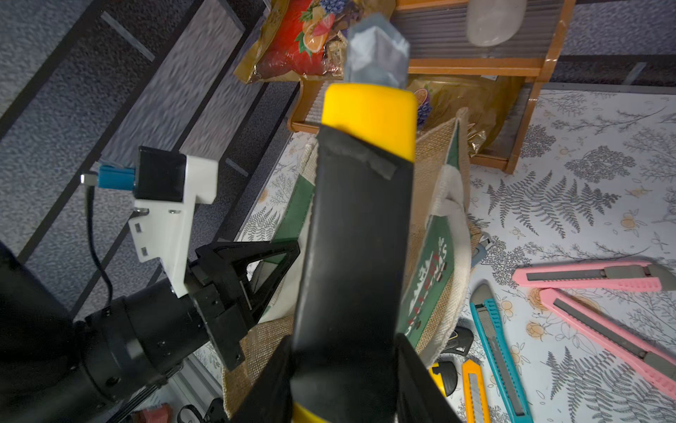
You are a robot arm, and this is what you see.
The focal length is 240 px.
Q1. Tell me the distance between the camera and the art knife at (358,238). In meters, please.
A1. 0.072 metres.

Q2. The spot at pixel (307,28) is how far from the camera? In meters, please.
A2. 0.374 metres.

Q3. How much distance separates the camera from the spot at pixel (496,384)? In meters, please.
A3. 0.313 metres.

Q4. Tell me how far into the scene the spot at pixel (291,108) sits, measured from the camera. In meters, please.
A4. 0.684 metres.

